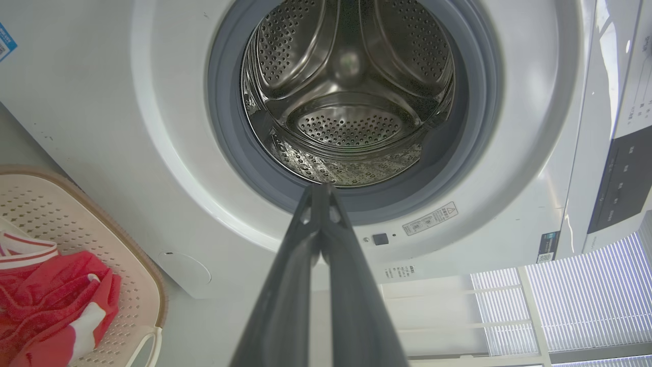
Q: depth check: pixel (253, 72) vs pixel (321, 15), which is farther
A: pixel (253, 72)
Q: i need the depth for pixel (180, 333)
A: 548 millimetres
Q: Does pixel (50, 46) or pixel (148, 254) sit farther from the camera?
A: pixel (148, 254)
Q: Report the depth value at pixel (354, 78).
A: 648 millimetres
